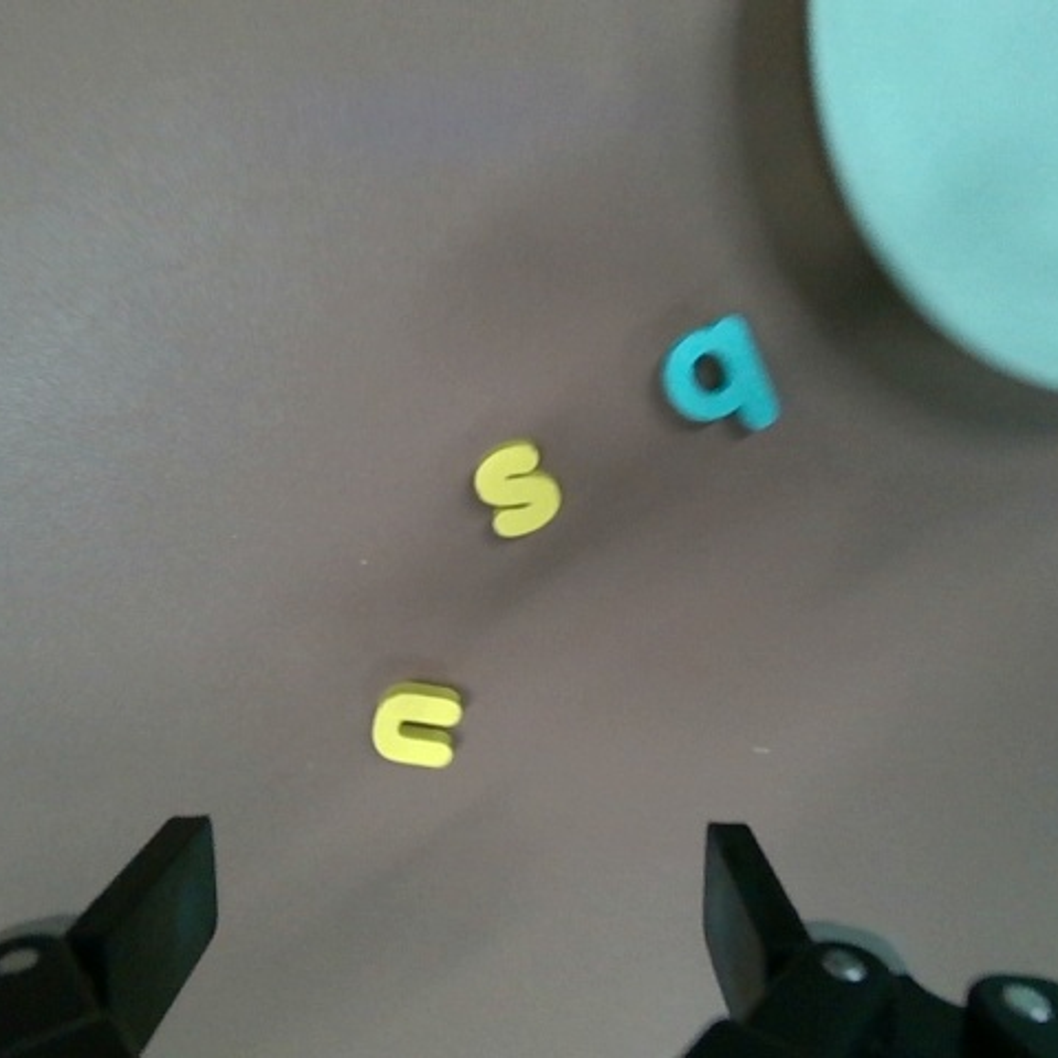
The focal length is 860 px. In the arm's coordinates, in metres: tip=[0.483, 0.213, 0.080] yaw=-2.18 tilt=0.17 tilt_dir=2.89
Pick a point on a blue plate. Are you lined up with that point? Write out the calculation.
Blue plate: at (1026, 148)
Spot straight below the gripper: (464, 650)
Gap right in the picture ~ 0.150 m
Gap up in the picture ~ 0.136 m
Picture right, in the arm's axes = (cos(yaw), sin(yaw)) = (cos(-2.18), sin(-2.18)) = (-0.572, -0.820)
Picture up, in the arm's axes = (-sin(yaw), cos(yaw)) = (0.820, -0.572)
Move = gap right * picture right + gap up * picture up = 0.150 * (-0.572, -0.820) + 0.136 * (0.820, -0.572) = (0.026, -0.201) m
New position = tip + move = (0.483, 0.213) + (0.026, -0.201) = (0.509, 0.012) m
Distance to move = sqrt(0.026**2 + (-0.201)**2) = 0.203 m
Lined up (within 0.02 m)? 0.203 >= 0.02, so no
